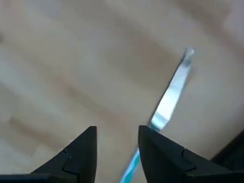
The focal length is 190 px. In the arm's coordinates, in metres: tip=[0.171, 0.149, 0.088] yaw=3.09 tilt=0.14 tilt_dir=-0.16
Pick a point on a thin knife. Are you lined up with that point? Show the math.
Thin knife: pixel (168, 104)
Spot straight below the gripper: (125, 90)
Error right in the picture ≈ 0.045 m
Error up in the picture ≈ -0.015 m
Picture right, in the arm's axes = (cos(yaw), sin(yaw)) = (cos(3.09), sin(3.09)) = (-0.999, 0.052)
Picture up, in the arm's axes = (-sin(yaw), cos(yaw)) = (-0.052, -0.999)
Move = error right · picture right + error up · picture up = 0.045 · (-0.999, 0.052) + (-0.015) · (-0.052, -0.999) = (-0.044, 0.017) m
Goal = tip + move = (0.171, 0.149) + (-0.044, 0.017) = (0.127, 0.166) m
Distance to move = √((-0.044)² + 0.017²) = 0.047 m
Lined up (within 0.02 m)? 0.047 ≥ 0.02, so no
